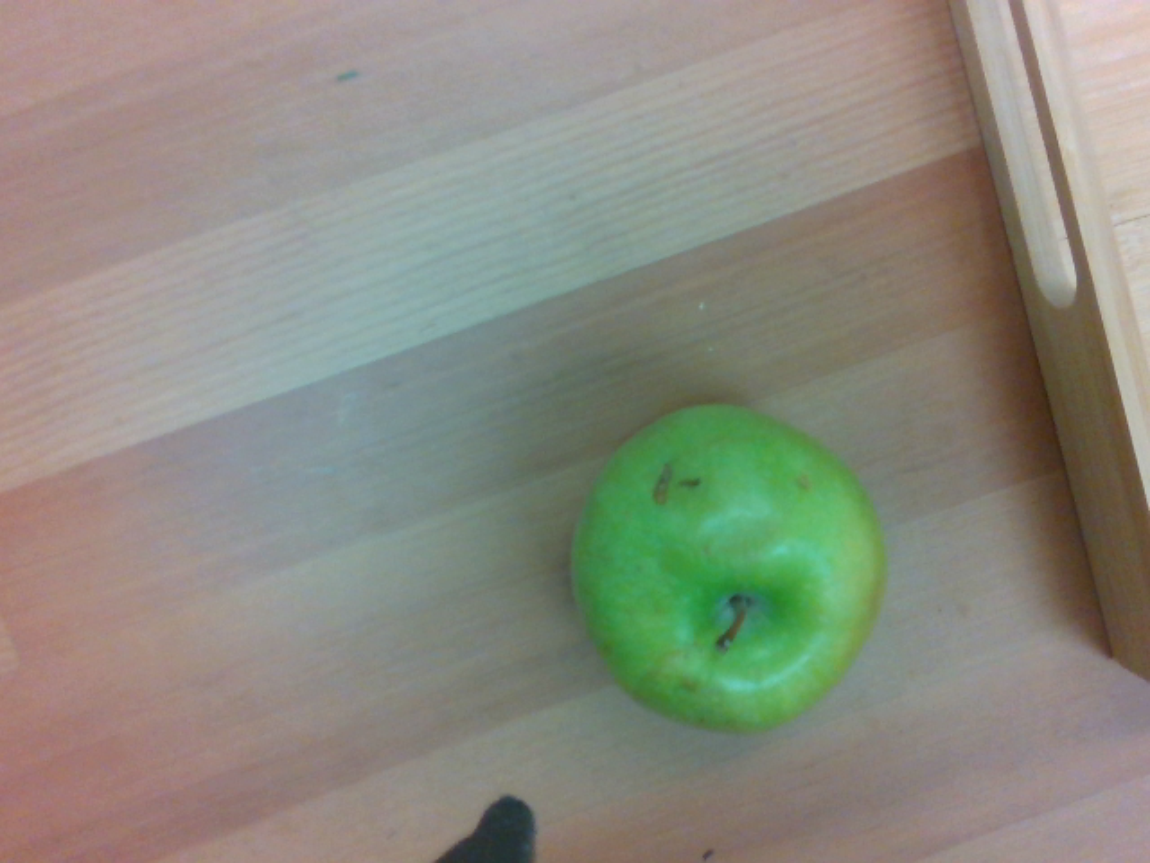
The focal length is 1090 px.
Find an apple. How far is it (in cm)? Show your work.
Position in the image: (728, 563)
Edges: (587, 500), (865, 639)
Size in the image = sqrt((865 - 587)^2 + (639 - 500)^2) = 311 px
Real size ≈ 6.4 cm
Distance = focal length * real size / size in the image = 1090 * 6.4 / 311 = 22.4 cm
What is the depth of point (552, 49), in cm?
27.2
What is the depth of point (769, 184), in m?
0.275
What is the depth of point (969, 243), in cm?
27.8
